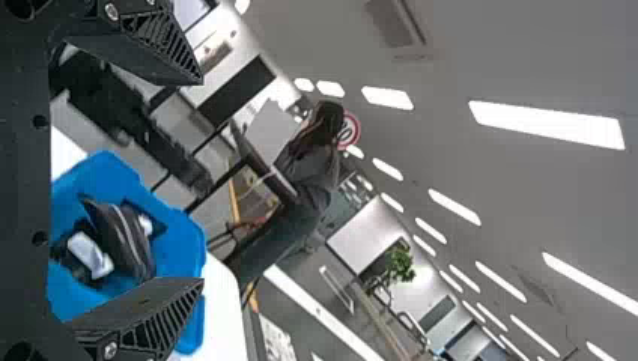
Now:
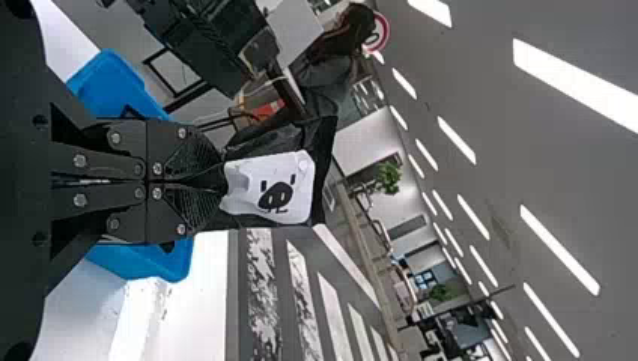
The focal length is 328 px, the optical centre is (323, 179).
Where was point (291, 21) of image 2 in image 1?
[269, 125]
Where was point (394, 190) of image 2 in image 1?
[411, 275]
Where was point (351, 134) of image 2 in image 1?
[351, 231]
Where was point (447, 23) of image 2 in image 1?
[409, 107]
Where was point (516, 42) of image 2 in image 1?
[474, 104]
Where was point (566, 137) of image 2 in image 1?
[554, 173]
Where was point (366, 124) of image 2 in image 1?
[363, 217]
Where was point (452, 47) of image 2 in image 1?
[419, 126]
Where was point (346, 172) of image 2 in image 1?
[357, 270]
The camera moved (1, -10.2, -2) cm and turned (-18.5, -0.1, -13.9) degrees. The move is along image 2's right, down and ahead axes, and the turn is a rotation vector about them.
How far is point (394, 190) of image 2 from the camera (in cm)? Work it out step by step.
In image 1: (411, 275)
Lens distortion: small
Without the rotation = (411, 275) rotated by (18.5, 0.1, 13.9) degrees = (395, 185)
Disparity in y = 185 - 190 = -5 px, too small to triangulate
Depth by eye ≈ 768.9 cm
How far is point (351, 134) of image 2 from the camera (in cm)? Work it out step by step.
In image 1: (351, 231)
Lens distortion: small
Without the rotation = (351, 231) rotated by (18.5, 0.1, 13.9) degrees = (351, 131)
Disparity in y = 131 - 134 = -3 px, too small to triangulate
Depth by eye ≈ 777.4 cm
